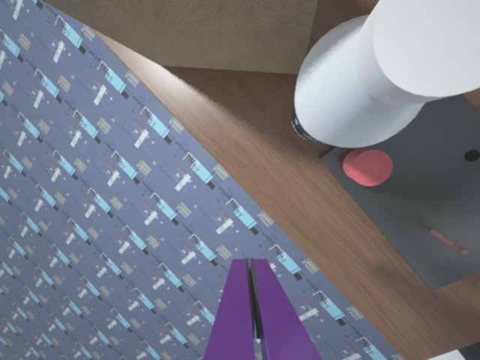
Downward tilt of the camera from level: 71 deg
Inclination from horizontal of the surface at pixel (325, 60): 66 deg
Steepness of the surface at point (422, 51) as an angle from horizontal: 0 deg
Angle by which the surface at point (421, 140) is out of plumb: 90 deg
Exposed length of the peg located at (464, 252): 0.036 meters
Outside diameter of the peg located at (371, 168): 0.033 meters
